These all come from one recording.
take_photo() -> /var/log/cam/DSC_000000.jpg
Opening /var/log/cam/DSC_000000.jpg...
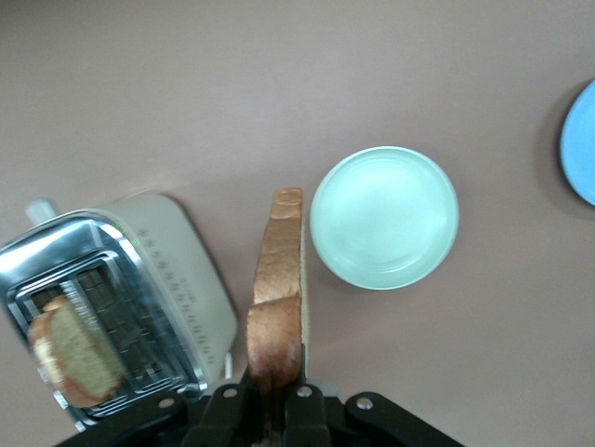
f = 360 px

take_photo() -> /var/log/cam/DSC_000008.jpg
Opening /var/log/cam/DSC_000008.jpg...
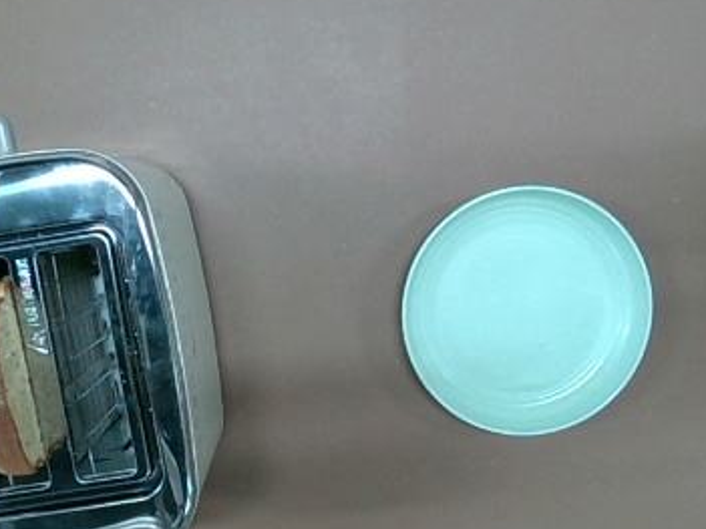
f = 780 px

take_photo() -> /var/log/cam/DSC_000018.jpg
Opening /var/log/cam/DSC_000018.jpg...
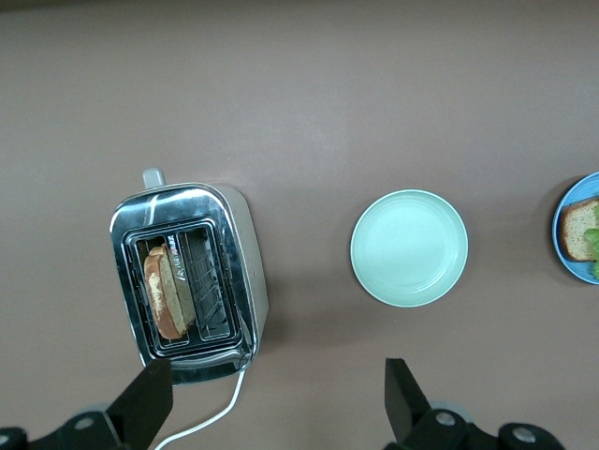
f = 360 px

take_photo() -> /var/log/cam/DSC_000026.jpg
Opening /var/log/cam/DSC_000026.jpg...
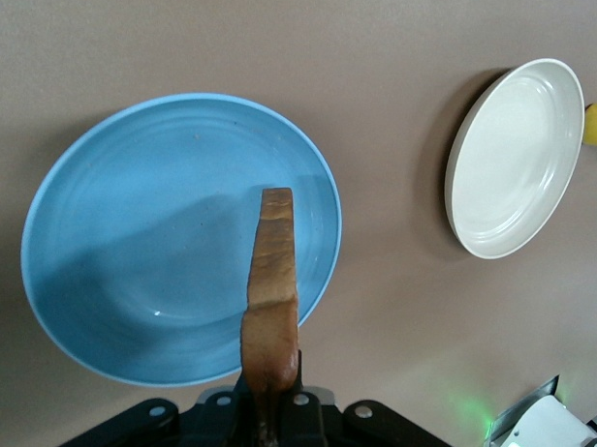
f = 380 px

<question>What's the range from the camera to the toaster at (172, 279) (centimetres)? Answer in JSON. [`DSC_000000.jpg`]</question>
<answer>{"value_cm": 38.8}</answer>
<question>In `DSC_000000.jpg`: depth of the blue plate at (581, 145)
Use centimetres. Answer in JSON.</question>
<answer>{"value_cm": 48.0}</answer>
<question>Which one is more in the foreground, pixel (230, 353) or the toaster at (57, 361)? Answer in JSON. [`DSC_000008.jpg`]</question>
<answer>{"value": "toaster at (57, 361)"}</answer>
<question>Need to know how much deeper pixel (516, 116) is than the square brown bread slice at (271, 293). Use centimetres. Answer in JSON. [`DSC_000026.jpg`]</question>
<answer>{"value_cm": 24.2}</answer>
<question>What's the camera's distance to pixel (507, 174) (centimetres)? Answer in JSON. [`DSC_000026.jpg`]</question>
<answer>{"value_cm": 40.2}</answer>
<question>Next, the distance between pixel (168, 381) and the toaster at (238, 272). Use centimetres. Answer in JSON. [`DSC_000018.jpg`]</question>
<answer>{"value_cm": 29.5}</answer>
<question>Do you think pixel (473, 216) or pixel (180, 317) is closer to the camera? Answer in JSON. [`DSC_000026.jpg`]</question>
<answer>{"value": "pixel (180, 317)"}</answer>
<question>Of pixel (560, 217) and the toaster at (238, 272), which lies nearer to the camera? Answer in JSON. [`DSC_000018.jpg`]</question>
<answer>{"value": "toaster at (238, 272)"}</answer>
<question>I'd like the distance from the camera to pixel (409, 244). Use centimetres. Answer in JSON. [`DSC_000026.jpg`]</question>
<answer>{"value_cm": 36.9}</answer>
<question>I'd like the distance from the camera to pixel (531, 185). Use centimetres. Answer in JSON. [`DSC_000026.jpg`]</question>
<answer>{"value_cm": 42.6}</answer>
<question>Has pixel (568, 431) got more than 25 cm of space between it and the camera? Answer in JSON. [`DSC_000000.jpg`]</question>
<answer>{"value": true}</answer>
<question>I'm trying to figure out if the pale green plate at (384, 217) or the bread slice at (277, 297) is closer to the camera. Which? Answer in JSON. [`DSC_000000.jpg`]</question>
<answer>{"value": "bread slice"}</answer>
